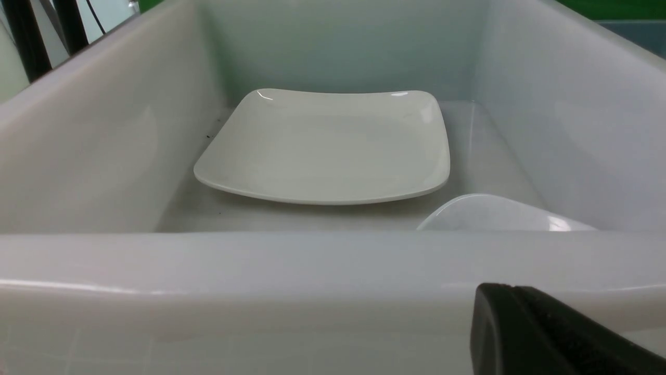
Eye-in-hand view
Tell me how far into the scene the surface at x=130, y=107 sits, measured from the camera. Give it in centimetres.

37 centimetres

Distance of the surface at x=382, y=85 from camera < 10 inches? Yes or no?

no

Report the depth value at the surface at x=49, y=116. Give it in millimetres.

282 millimetres

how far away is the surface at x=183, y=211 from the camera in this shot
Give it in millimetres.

418 millimetres

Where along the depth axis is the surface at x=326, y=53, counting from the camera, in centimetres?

55 centimetres

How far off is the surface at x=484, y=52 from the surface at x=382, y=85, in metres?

0.13 metres

